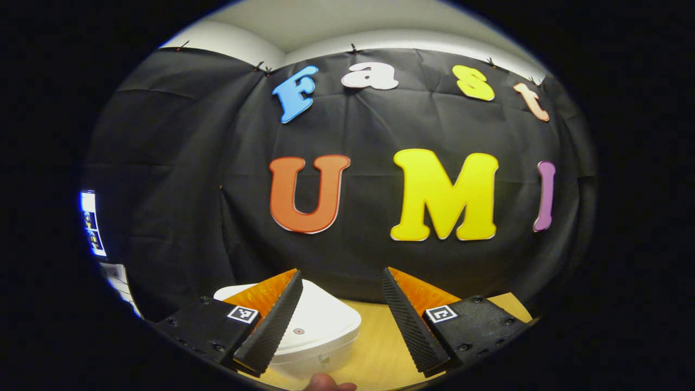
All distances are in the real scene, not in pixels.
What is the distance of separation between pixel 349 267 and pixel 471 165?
485 mm

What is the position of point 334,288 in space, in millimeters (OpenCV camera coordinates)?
(-39, 326, 494)

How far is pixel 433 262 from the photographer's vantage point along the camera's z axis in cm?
41.6

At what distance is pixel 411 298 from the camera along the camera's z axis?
88 millimetres

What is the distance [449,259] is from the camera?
0.403 m

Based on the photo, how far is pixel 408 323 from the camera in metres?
0.069

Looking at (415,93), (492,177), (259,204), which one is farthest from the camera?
(259,204)

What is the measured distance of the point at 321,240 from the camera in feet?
1.645

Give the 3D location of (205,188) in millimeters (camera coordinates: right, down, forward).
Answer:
(-639, -54, 596)

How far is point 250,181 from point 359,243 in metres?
0.486

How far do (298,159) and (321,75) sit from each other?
50.1cm

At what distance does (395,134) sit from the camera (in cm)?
46.7

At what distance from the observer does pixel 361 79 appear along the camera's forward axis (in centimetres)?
51.8

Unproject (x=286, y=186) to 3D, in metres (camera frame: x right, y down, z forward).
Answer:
(-0.196, -0.047, 0.542)

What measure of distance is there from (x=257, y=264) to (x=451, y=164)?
2.614 ft

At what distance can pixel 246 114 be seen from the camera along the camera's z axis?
65.0cm

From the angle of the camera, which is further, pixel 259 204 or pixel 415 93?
pixel 259 204

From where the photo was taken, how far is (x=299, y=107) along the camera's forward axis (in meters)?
0.607

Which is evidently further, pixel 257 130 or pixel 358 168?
pixel 257 130

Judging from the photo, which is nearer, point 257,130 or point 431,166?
point 431,166

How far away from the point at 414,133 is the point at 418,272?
45.7 cm

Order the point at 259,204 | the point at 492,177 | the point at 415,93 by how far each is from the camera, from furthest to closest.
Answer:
the point at 259,204
the point at 415,93
the point at 492,177

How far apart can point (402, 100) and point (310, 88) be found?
410 millimetres
